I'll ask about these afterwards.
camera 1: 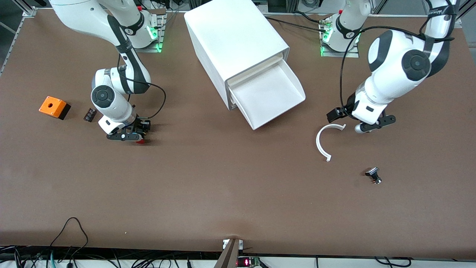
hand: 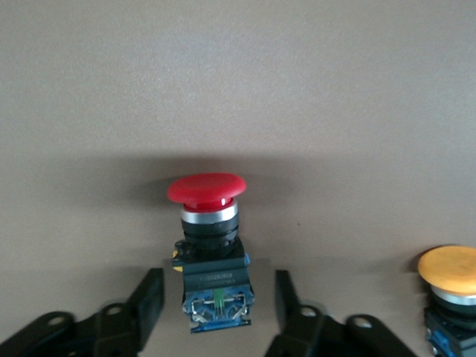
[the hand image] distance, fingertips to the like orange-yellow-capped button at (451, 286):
12.4 centimeters
